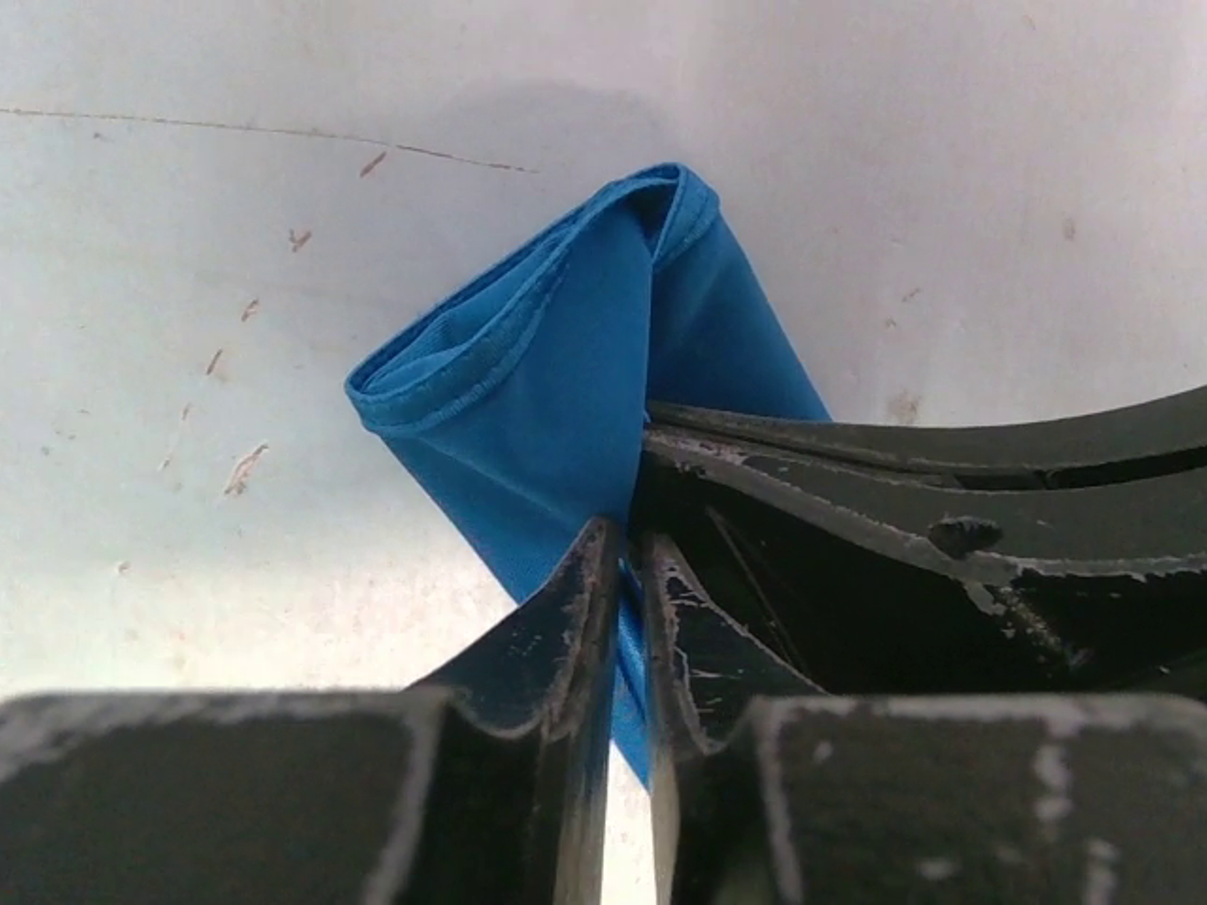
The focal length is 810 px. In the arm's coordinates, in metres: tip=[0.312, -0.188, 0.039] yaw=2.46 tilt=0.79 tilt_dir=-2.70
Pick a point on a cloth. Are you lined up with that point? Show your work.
Cloth: pixel (617, 315)
Spot straight below the gripper: (571, 514)
Error right in the picture ≈ -0.001 m
Error up in the picture ≈ 0.043 m
Picture right, in the arm's axes = (cos(yaw), sin(yaw)) = (cos(2.46), sin(2.46)) = (-0.777, 0.630)
Picture up, in the arm's axes = (-sin(yaw), cos(yaw)) = (-0.630, -0.777)
Move = error right · picture right + error up · picture up = -0.001 · (-0.777, 0.630) + 0.043 · (-0.630, -0.777) = (-0.026, -0.034) m
New position = tip + move = (0.312, -0.188) + (-0.026, -0.034) = (0.286, -0.222) m
Length of the move = √((-0.026)² + (-0.034)²) = 0.043 m
Lined up (within 0.02 m)? 0.043 ≥ 0.02, so no
